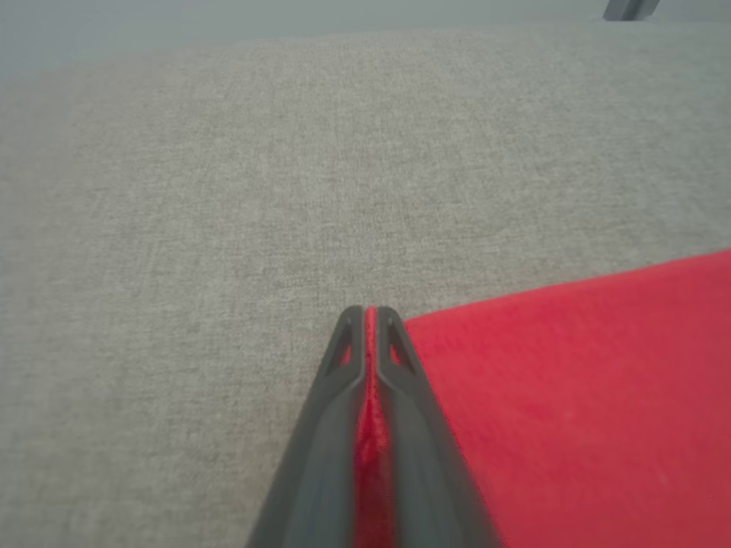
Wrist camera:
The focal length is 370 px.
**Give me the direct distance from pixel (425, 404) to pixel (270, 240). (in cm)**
6.9 cm

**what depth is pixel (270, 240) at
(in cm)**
11.4 cm

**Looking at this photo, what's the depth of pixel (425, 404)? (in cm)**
6.9 cm

